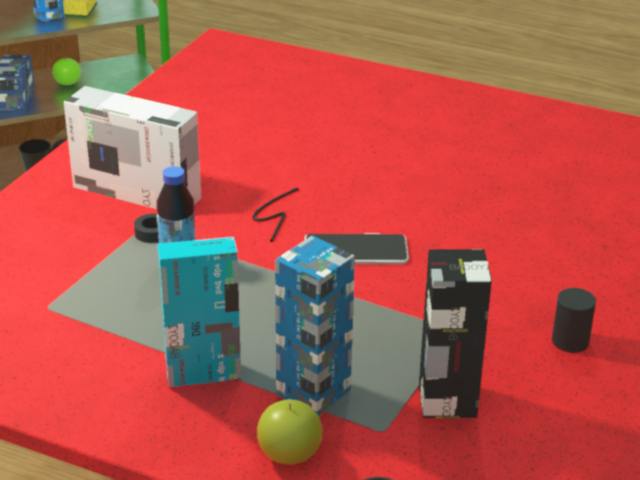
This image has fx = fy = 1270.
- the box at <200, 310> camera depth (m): 1.57
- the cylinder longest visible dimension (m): 0.09
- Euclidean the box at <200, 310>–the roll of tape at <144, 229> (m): 0.37
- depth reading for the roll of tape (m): 1.90
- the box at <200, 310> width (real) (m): 0.09
